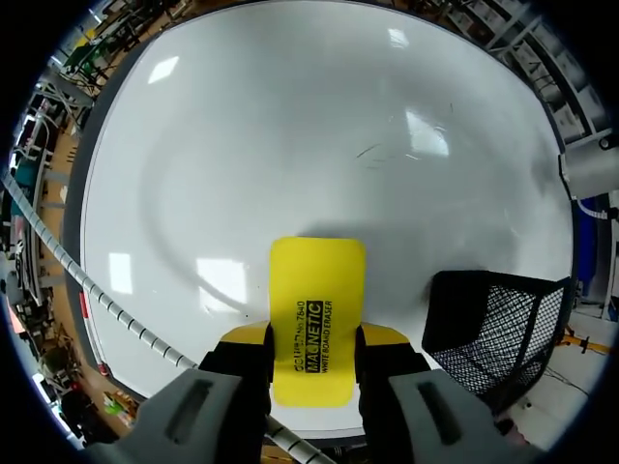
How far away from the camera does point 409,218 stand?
5.57 inches

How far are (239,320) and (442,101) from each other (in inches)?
10.93

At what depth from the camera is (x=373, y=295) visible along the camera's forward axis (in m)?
0.139

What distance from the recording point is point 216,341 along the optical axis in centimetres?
13.5

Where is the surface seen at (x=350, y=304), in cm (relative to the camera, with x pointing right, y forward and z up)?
(1.7, 9.4, -3.3)

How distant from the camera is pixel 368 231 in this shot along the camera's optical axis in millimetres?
140

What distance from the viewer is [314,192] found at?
0.459 feet

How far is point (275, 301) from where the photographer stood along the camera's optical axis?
0.304 ft

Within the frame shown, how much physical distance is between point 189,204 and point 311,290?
118 mm

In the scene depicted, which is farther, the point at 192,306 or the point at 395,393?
the point at 192,306

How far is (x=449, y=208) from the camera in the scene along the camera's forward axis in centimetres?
14.3

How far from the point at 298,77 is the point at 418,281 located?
202mm

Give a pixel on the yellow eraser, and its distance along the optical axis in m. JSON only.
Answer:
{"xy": [316, 291], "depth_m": 0.094}

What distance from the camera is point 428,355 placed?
5.40 inches

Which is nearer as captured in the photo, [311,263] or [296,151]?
[311,263]

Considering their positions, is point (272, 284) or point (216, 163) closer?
point (272, 284)

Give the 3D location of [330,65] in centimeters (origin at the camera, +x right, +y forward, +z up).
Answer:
(1.5, 14.4, 16.4)

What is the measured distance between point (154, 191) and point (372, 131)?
7.61 inches
